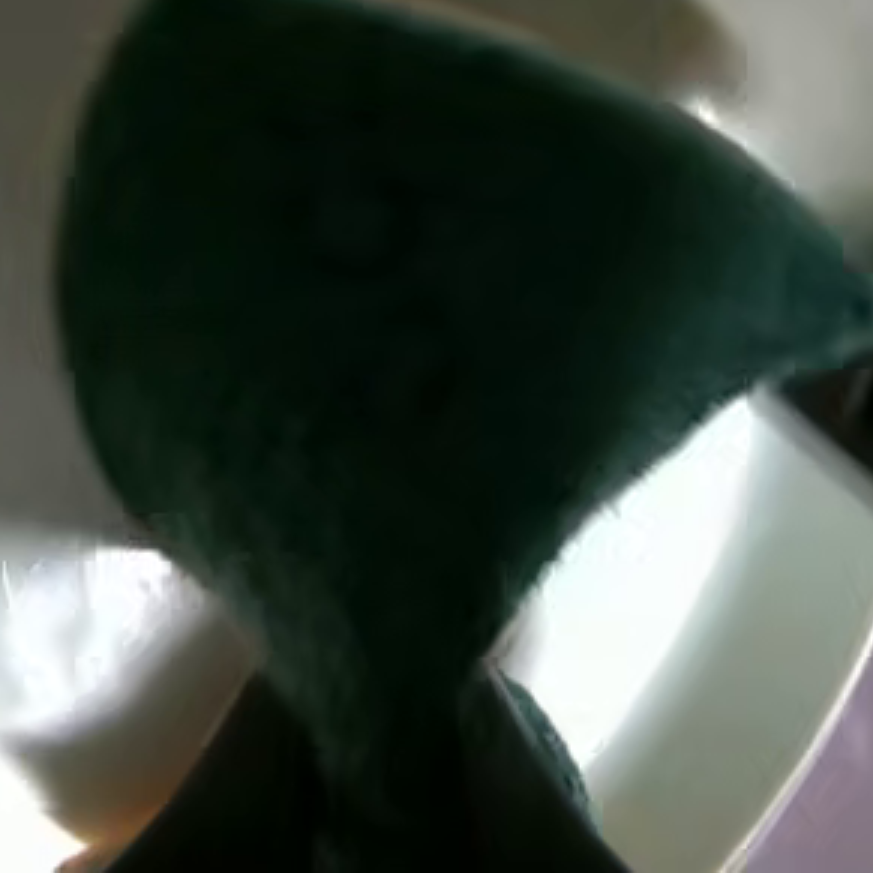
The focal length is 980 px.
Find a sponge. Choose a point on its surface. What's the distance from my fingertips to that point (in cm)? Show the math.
Where the fingertips would meet: at (359, 679), depth ~ 9.5 cm
Sponge: at (394, 397), depth ~ 7.6 cm
Ahead = object depth - fingertip depth = 7.6 - 9.5 = -1.9 cm
Right of the fingertips ~ 0.3 cm
Down from the fingertips ~ -2.9 cm
Straight-line distance = sqrt(ahead**2 + right**2 + down**2) = sqrt((-1.9)**2 + 0.3**2 + (-2.9)**2) = 3.5 cm
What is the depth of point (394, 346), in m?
0.077
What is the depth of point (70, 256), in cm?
8.7
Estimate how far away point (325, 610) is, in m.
0.075
